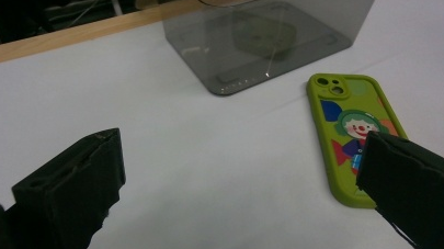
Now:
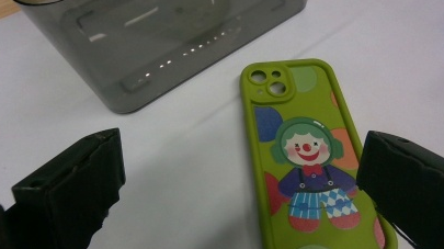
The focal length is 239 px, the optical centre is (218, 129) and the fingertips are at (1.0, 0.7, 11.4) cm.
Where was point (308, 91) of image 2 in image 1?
[360, 95]
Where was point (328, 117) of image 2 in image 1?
[376, 112]
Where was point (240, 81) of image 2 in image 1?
[307, 85]
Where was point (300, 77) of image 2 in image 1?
[354, 86]
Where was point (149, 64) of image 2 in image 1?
[238, 67]
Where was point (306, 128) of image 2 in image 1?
[360, 117]
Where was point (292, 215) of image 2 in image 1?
[353, 167]
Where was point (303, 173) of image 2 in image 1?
[360, 143]
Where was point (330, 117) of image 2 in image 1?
[378, 112]
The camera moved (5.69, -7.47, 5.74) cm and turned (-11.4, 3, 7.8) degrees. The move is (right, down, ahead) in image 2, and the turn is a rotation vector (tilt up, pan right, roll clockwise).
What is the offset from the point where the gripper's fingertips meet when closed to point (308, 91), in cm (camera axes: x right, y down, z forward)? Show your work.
Same point in image 1: (360, 95)
Lens distortion: small
With the camera's turn undone = (360, 95) rotated by (11.4, -3, -7.8) degrees = (342, 27)
Shift in y = 27 − 91 = -64 px
Pixels from centre = 27 − 129 = -102 px
Depth = (focal length × move down − pixels from centre × move ahead) ÷ shift = (239 × (-7.47) − (-102) × 5.74) ÷ (-64) = (-1785.33 − (-585.48)) ÷ (-64) = -1199.85 ÷ (-64) = 18.7 cm
Right of the camera = (x − centre x) × depth ÷ focal length = (308 − 218) × 18.7 ÷ 239 = 7.0 cm
Down from the camera = (y − centre y) × depth ÷ focal length = (91 − 129) × 18.7 ÷ 239 = -3.0 cm
From the fingertips = (right, down, depth) − fingertips = (7.0, -3.0, 18.7) − (1.0, 0.7, 11.4) = (6.0, -3.7, 7.3) cm
Between the fingers? no
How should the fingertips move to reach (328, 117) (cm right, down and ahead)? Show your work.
Same point in image 1: (376, 112)
Lens distortion: small
With the camera's turn undone = (376, 112) rotated by (11.4, -3, -7.8) degrees = (358, 43)
Shift in y = 43 − 117 = -74 px
Pixels from centre = 43 − 129 = -86 px
Depth = (focal length × move down − pixels from centre × move ahead) ÷ shift = (239 × (-7.47) − (-86) × 5.74) ÷ (-74) = (-1785.33 − (-493.64)) ÷ (-74) = -1291.69 ÷ (-74) = 17.5 cm
Right of the camera = (x − centre x) × depth ÷ focal length = (328 − 218) × 17.5 ÷ 239 = 8.1 cm
Down from the camera = (y − centre y) × depth ÷ focal length = (117 − 129) × 17.5 ÷ 239 = -0.9 cm
From the fingertips = (right, down, depth) − fingertips = (8.1, -0.9, 17.5) − (1.0, 0.7, 11.4) = (7.1, -1.6, 6.1) cm
Between the fingers? no
